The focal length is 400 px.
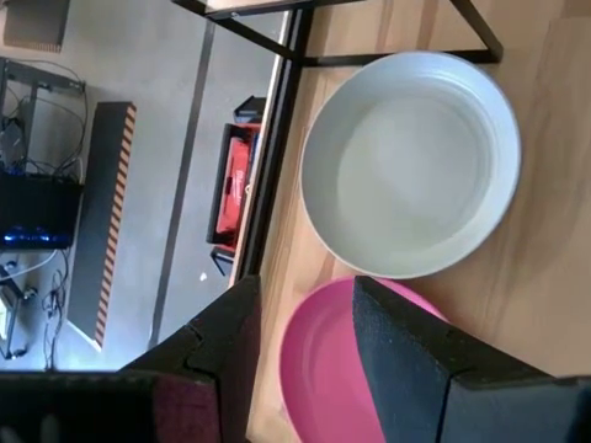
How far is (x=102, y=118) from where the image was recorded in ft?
8.107

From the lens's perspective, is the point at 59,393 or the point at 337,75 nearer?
the point at 59,393

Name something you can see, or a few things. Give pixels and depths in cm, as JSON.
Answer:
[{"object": "light grey plate", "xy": [409, 160], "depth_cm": 36.7}]

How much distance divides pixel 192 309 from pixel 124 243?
27.18 inches

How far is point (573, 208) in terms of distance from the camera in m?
0.295

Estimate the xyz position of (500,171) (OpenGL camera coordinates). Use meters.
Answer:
(0.156, 0.038, -0.311)

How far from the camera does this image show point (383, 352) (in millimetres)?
83

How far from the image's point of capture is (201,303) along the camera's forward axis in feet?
5.960

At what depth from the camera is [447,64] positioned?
13.01 inches

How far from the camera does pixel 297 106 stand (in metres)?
0.454

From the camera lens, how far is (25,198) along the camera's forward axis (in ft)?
7.682

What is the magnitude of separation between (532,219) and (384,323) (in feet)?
0.920

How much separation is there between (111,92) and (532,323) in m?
2.653

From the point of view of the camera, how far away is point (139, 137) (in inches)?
86.69

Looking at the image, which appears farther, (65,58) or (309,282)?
(65,58)

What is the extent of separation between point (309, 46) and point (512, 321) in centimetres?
34.1

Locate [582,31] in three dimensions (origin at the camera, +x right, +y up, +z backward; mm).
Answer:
(208, 138, -298)

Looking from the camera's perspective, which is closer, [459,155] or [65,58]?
[459,155]
